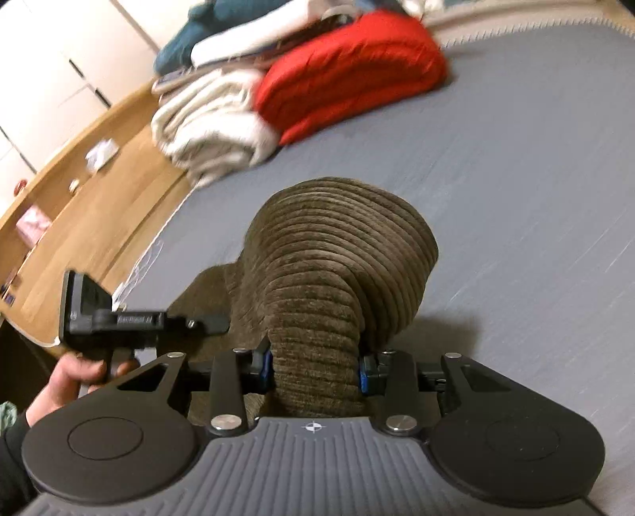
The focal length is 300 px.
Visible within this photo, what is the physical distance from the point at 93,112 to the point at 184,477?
1858mm

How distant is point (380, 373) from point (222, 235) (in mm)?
769

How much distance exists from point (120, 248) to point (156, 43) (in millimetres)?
1298

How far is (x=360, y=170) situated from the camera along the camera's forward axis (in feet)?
2.02

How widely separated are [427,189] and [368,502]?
0.48 metres

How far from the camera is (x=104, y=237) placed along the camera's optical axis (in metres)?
1.05

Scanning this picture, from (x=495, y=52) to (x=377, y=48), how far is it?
0.47 meters

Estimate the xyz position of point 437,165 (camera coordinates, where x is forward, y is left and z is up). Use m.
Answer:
(0.476, -0.214, 0.184)

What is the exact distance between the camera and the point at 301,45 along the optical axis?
2.530 ft

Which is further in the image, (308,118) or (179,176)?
(179,176)

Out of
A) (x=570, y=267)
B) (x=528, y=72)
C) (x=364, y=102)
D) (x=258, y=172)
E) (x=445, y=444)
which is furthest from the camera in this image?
(x=258, y=172)

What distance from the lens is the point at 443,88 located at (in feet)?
2.21

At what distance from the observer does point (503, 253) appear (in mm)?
301

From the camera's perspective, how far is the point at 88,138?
97.9 cm

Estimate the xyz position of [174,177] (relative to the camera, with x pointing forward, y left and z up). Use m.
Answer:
(1.283, 0.694, 0.448)

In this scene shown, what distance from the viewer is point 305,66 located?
2.339 ft

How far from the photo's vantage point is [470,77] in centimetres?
63.3

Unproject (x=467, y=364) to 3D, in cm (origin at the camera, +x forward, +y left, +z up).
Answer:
(8.2, -4.8, -3.0)

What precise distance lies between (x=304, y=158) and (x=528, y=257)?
705 mm

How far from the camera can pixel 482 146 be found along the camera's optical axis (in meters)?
0.44

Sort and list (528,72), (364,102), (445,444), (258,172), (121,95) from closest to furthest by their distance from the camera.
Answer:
(445,444)
(528,72)
(364,102)
(258,172)
(121,95)

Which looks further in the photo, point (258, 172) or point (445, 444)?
point (258, 172)

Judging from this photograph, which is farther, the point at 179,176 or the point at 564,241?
the point at 179,176
